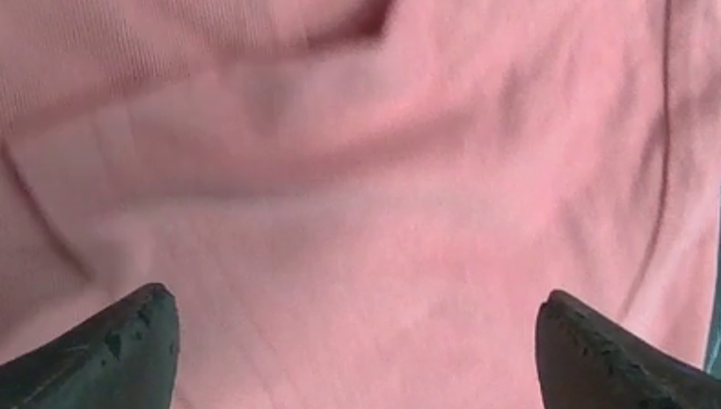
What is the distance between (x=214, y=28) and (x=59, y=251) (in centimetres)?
5.2

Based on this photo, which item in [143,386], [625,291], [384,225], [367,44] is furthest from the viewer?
[625,291]

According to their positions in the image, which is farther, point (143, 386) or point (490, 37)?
point (490, 37)

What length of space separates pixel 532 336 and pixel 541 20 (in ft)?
0.320

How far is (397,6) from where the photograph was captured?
0.551ft

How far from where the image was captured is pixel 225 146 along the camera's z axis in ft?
0.530

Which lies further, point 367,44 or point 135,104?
point 367,44

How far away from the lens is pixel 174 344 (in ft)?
0.480

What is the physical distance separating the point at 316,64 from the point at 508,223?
0.080 metres

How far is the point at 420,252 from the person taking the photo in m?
0.202

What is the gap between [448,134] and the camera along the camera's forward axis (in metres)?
0.192

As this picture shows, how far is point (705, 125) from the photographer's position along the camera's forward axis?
244 mm

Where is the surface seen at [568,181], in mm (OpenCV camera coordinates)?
(60, -7, 226)

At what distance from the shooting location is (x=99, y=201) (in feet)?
0.495

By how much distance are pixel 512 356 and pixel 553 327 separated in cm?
10.9

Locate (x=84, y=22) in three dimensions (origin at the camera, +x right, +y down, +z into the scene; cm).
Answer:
(-4.7, -3.1, 13.4)

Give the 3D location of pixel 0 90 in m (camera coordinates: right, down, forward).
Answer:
(-0.060, -0.019, 0.131)

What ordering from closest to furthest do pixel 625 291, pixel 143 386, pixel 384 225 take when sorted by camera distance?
pixel 143 386 → pixel 384 225 → pixel 625 291

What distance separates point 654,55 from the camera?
22.4cm

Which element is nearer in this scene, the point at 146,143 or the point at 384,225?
the point at 146,143

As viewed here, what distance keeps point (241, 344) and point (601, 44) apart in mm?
122

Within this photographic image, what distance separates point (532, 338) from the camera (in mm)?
241

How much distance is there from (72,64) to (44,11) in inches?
0.40
